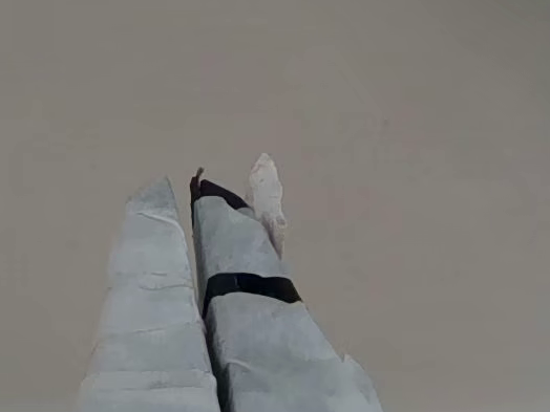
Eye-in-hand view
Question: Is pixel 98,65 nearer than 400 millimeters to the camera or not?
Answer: yes

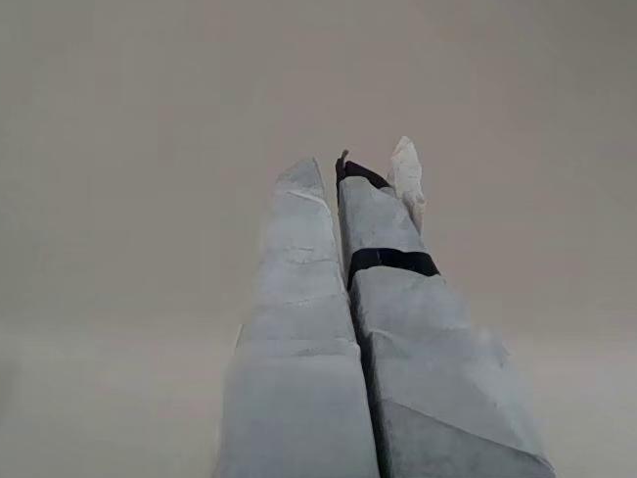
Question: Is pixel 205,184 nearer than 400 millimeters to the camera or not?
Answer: yes

